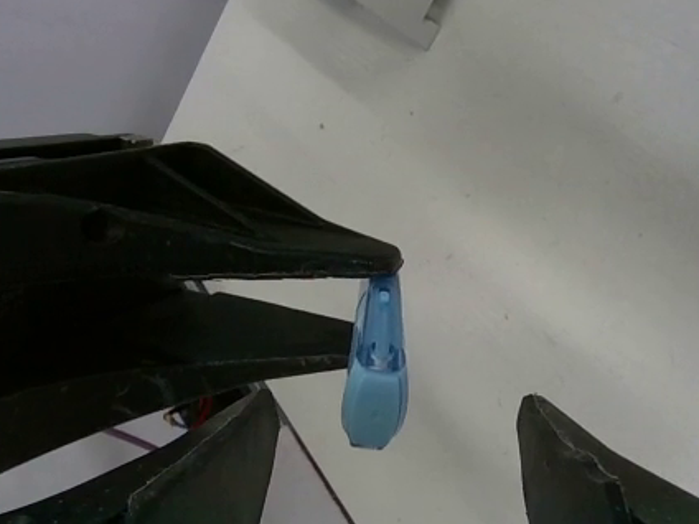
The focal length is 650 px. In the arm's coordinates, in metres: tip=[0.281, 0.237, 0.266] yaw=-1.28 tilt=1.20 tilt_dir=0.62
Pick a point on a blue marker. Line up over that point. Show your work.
Blue marker: at (378, 379)
Going straight down, the gripper lands at: (396, 407)
Gap right in the image ≈ 0.002 m
Gap up in the image ≈ 0.006 m
Image right, in the arm's axes = (cos(yaw), sin(yaw)) = (cos(-1.28), sin(-1.28)) = (0.287, -0.958)
Image up, in the arm's axes = (-sin(yaw), cos(yaw)) = (0.958, 0.287)
Move = gap right × image right + gap up × image up = 0.002 × (0.287, -0.958) + 0.006 × (0.958, 0.287) = (0.006, 0.000) m
Goal = tip + move = (0.281, 0.237) + (0.006, 0.000) = (0.287, 0.237) m
Distance to move = √(0.006² + 0.000²) = 0.006 m
Lined up already (within 0.02 m)? 0.006 < 0.02, so yes
